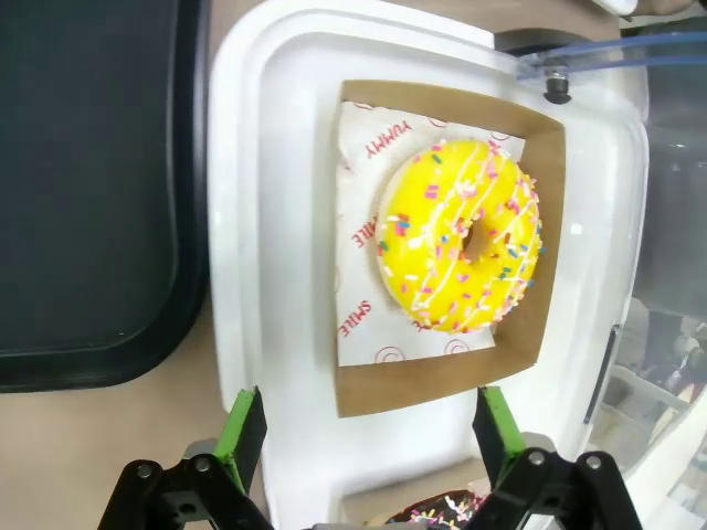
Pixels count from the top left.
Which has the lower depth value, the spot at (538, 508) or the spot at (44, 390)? spot at (538, 508)
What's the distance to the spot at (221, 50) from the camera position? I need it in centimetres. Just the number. 12.6
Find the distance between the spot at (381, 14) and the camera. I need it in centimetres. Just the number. 14.4
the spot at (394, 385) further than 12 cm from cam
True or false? true
